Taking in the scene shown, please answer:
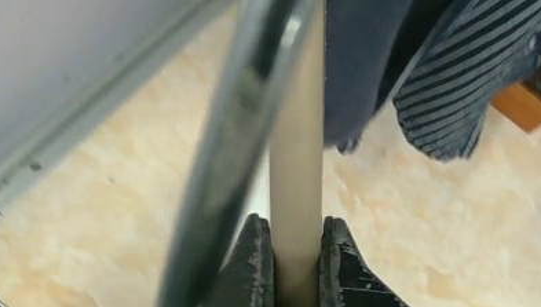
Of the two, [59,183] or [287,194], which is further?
[59,183]

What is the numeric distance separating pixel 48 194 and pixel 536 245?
453 mm

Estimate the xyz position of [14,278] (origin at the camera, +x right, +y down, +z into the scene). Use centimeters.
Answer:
(-19.5, 9.5, 46.2)

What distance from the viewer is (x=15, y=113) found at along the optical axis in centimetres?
50.8

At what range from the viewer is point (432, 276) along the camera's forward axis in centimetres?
53.8

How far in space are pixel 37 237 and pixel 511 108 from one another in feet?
1.539

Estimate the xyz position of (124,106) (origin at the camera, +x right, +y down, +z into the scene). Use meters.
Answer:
(-0.129, -0.042, 0.536)

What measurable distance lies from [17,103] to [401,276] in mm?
362

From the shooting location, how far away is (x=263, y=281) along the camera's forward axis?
0.355 ft

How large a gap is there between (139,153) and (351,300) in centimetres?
45.0

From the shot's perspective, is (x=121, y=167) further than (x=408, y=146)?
No

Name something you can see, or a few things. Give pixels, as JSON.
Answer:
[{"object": "bare hanger", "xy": [296, 141]}]

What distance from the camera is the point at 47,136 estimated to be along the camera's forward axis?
543mm

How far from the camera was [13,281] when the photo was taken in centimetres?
46.1

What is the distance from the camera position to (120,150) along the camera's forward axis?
20.45 inches

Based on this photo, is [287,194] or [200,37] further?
[200,37]

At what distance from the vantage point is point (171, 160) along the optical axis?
1.727ft

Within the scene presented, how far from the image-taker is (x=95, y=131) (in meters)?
0.521
